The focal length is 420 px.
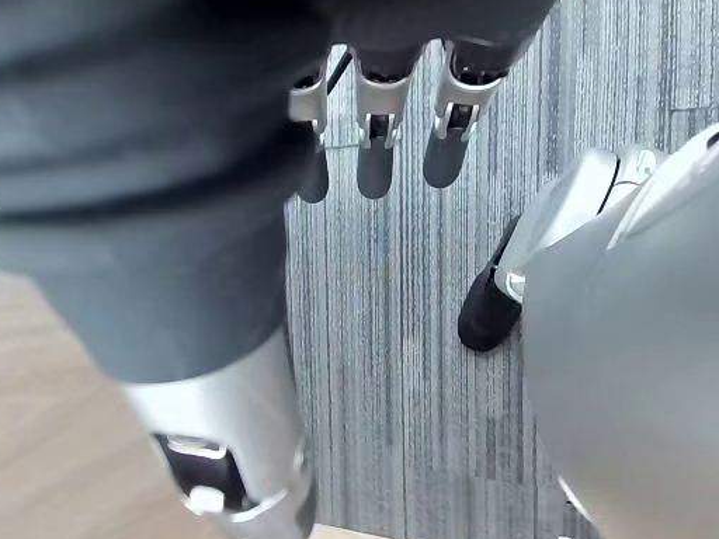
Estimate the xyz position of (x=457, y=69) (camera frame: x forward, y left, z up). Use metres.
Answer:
(0.132, -0.028, 0.059)

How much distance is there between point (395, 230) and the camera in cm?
62.3

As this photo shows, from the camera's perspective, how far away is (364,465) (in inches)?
25.61

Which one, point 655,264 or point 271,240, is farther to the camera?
point 655,264

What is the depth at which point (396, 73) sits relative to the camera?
5.36 inches

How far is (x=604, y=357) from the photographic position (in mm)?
102

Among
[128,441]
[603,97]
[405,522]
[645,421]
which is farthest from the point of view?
[405,522]

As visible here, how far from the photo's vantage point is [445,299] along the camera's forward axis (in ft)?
1.991

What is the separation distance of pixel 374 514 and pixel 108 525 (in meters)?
0.397

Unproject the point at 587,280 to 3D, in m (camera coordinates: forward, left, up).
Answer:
(0.121, -0.062, -0.003)

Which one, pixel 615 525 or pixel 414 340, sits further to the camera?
pixel 414 340

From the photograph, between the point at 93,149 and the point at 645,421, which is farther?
the point at 645,421

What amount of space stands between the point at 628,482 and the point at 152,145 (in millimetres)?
112

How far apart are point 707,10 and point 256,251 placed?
67.8cm

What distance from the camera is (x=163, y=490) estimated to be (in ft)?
1.507

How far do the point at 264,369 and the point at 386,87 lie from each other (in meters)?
0.110

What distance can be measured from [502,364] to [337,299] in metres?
0.249

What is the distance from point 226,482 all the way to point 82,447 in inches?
16.20

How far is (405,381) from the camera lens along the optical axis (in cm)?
62.7

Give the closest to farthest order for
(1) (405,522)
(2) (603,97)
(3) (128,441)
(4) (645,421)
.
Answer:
(4) (645,421) < (3) (128,441) < (2) (603,97) < (1) (405,522)

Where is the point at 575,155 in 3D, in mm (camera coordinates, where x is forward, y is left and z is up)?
(561, -265, 141)

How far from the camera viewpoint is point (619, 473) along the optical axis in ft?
0.317

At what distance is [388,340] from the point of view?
2.074 feet
